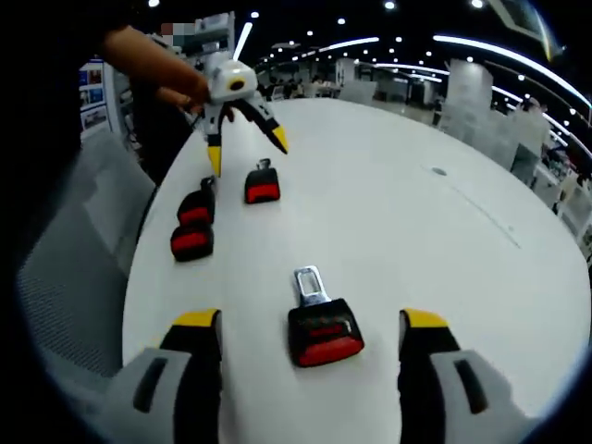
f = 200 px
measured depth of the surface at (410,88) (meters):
3.92
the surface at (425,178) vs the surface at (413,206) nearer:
surface at (413,206)
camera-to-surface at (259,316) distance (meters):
0.16
